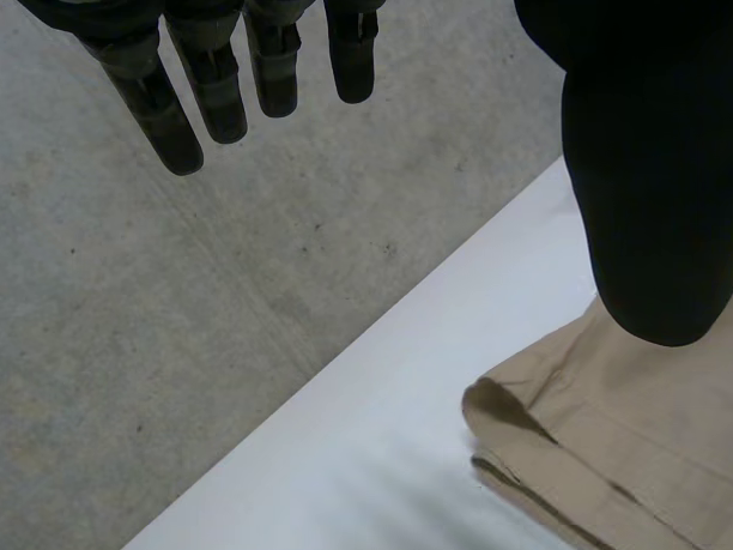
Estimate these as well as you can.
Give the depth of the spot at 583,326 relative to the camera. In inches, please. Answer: 14.6 inches
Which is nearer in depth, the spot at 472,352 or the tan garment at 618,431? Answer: the tan garment at 618,431
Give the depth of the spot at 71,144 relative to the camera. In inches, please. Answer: 22.0 inches
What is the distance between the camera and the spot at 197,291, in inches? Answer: 24.1 inches
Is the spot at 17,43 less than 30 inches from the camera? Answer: yes
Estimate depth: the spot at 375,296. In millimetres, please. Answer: 725 millimetres
